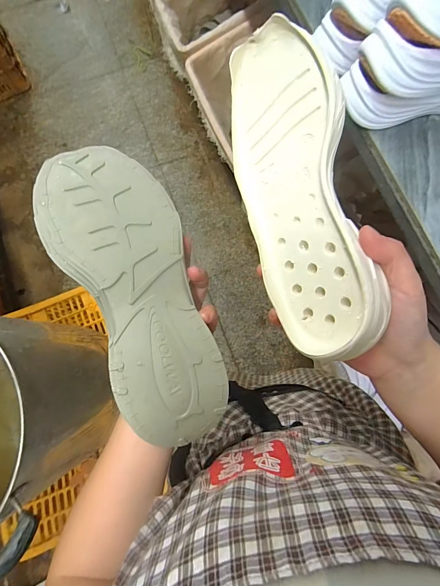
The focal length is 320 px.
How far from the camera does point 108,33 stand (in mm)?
1752

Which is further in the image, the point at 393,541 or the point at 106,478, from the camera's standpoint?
the point at 106,478

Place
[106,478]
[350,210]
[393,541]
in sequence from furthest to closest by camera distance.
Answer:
1. [350,210]
2. [106,478]
3. [393,541]

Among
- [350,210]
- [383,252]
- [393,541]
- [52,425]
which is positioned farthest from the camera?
[350,210]

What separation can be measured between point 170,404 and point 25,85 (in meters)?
2.086

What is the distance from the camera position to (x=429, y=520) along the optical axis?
0.570 ft

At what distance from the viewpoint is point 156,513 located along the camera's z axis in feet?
0.866

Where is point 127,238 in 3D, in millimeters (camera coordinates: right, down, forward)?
(-73, -43, 251)

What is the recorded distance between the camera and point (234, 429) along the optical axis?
409 millimetres

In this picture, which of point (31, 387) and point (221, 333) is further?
point (221, 333)

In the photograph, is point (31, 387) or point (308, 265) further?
point (31, 387)

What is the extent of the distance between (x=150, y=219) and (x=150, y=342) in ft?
0.324

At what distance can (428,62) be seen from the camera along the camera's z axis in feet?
1.205

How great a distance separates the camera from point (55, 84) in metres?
1.694

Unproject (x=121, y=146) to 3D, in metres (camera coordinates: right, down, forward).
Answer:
(-0.498, -0.738, 1.598)

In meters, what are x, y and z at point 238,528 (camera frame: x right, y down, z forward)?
(0.011, 0.137, 0.185)

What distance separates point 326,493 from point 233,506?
0.060 metres

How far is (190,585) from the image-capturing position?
16.5cm

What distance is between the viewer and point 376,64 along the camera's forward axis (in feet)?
1.287

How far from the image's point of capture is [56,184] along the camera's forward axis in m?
0.250

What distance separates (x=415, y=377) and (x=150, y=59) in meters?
2.031

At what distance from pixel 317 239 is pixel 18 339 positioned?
0.542 metres

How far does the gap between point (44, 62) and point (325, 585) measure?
7.595 feet
